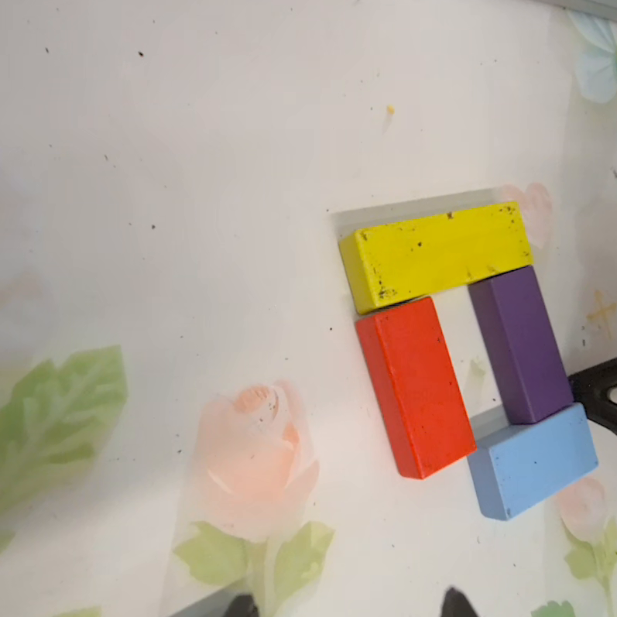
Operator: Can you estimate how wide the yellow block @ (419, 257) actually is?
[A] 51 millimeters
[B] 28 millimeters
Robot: [B]
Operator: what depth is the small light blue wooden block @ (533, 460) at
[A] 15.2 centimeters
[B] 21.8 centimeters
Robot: [B]
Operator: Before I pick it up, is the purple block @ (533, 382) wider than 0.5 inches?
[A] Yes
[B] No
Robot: [A]
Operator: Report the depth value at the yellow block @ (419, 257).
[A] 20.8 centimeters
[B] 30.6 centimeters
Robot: [A]
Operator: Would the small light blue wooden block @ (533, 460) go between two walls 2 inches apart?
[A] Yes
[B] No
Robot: [A]
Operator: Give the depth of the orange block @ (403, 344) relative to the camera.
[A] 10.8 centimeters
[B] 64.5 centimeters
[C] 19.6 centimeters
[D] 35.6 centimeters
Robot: [C]
